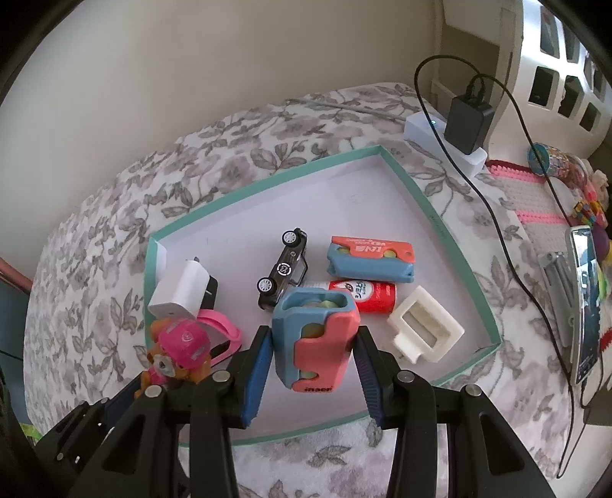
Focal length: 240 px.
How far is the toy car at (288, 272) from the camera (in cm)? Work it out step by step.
Actual span: about 2.5 cm
Edge pixels: (274, 265), (303, 280)
Span in pixels = sqrt((303 - 274)^2 + (280 - 265)^2) = 33 px
Depth = focal length * actual span / span in pixels = 240 * 2.5 / 33 = 18.2 cm
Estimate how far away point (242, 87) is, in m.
0.357
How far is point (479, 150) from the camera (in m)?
0.209
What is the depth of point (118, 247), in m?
0.288
